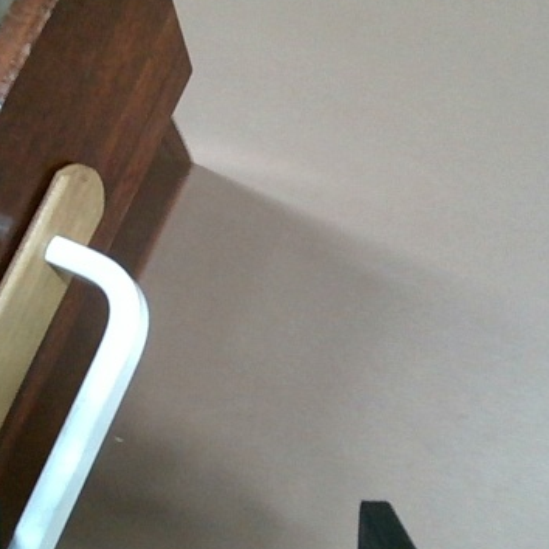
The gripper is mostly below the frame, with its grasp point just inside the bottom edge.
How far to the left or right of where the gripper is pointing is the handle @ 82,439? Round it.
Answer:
left by 2 centimetres
